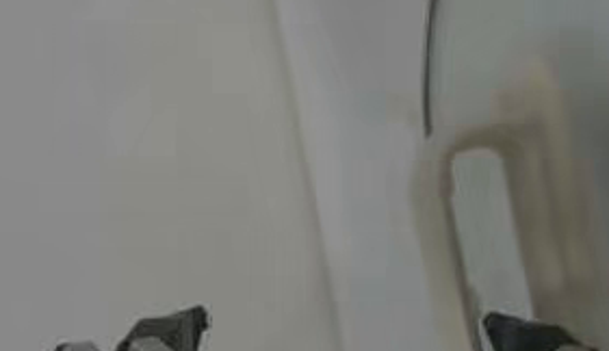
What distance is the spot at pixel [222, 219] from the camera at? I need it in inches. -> 24.7
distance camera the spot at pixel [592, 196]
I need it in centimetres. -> 25.1
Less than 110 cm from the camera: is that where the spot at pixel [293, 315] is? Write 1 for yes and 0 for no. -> 1
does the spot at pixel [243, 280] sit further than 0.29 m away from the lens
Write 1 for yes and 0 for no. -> 1
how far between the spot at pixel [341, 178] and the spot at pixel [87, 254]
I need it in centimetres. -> 22.8
